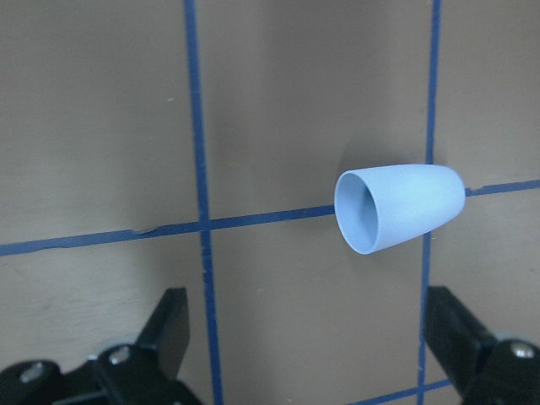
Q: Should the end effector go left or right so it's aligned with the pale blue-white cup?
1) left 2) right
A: 2
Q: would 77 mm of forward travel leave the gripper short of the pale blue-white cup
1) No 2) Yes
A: 2
